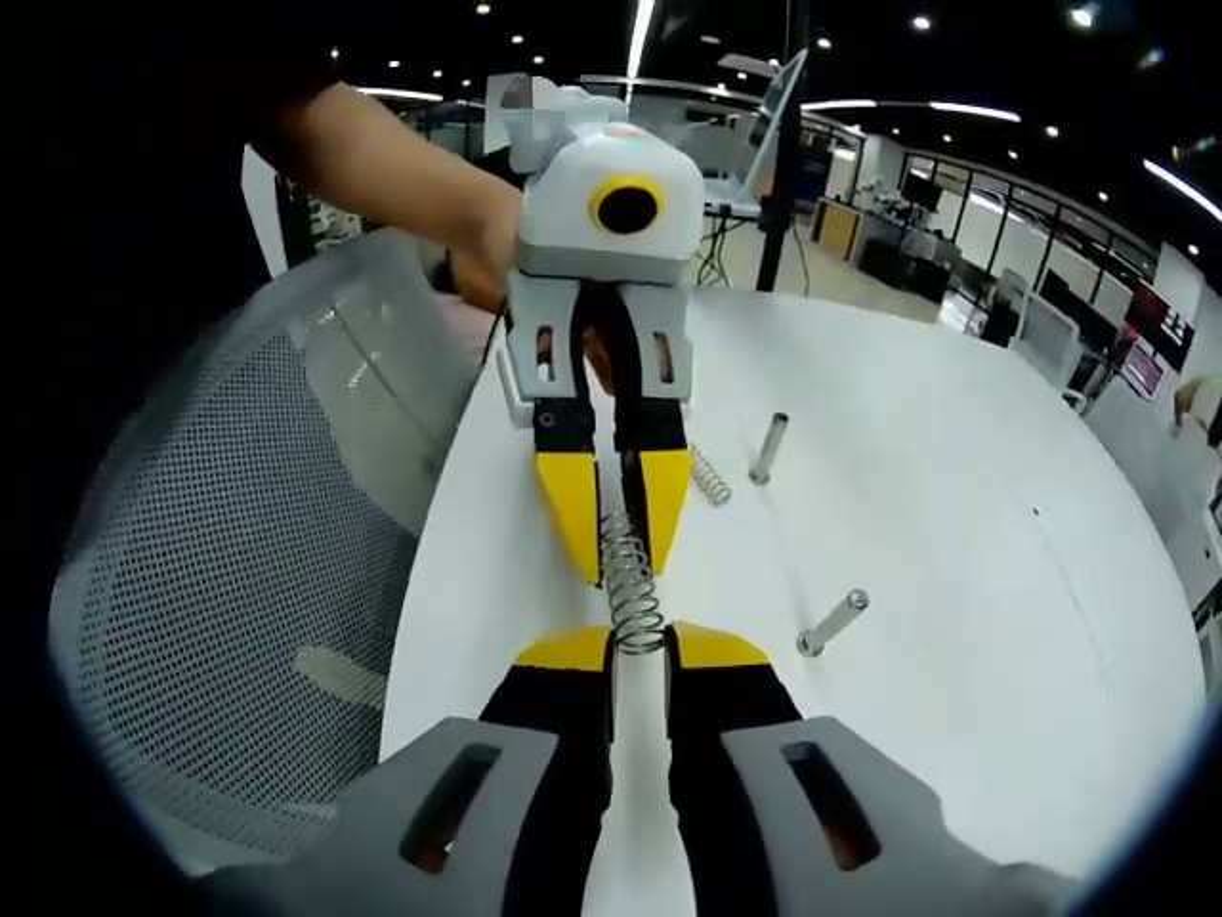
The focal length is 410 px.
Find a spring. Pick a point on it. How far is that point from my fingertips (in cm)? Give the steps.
Where the fingertips would meet: pixel (639, 635), depth ~ 12.5 cm
Spring: pixel (638, 621), depth ~ 12.3 cm
Ahead = object depth - fingertip depth = 12.3 - 12.5 = -0.2 cm
Right of the fingertips ~ 0.0 cm
Down from the fingertips ~ -0.6 cm
Total distance = sqrt(ahead**2 + right**2 + down**2) = sqrt((-0.2)**2 + 0.0**2 + (-0.6)**2) = 0.6 cm
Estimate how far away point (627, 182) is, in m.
0.118
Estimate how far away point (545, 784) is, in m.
0.043
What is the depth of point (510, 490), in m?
0.272
